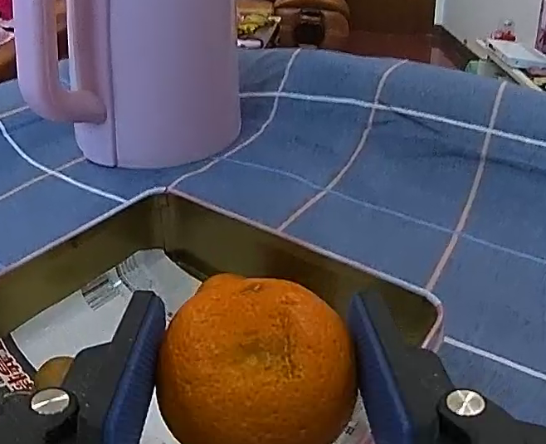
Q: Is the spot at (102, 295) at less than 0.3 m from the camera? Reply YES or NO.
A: YES
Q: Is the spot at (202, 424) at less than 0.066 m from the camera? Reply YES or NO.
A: NO
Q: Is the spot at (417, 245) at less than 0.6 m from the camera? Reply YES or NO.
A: YES
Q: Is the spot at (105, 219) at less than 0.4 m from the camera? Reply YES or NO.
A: YES
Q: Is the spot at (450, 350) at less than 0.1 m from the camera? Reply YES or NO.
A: NO
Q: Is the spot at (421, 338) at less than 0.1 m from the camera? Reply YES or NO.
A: NO
